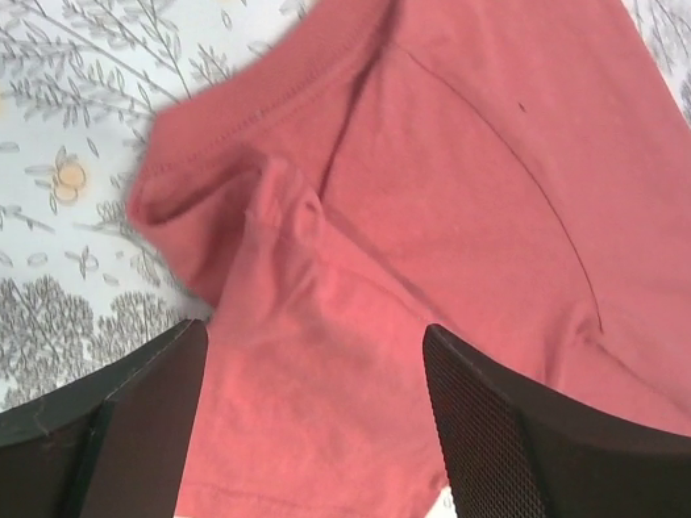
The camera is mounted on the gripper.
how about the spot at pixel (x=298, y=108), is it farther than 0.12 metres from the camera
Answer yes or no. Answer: yes
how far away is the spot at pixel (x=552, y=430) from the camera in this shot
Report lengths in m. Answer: Depth: 0.075 metres.
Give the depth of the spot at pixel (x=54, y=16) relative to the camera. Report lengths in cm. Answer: 18.2 centimetres or so.
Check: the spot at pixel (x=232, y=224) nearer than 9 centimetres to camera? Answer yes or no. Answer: no
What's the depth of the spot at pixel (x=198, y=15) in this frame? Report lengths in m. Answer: Close to 0.200 metres.
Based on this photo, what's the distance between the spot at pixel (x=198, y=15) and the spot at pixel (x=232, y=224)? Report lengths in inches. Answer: 3.3 inches or so.
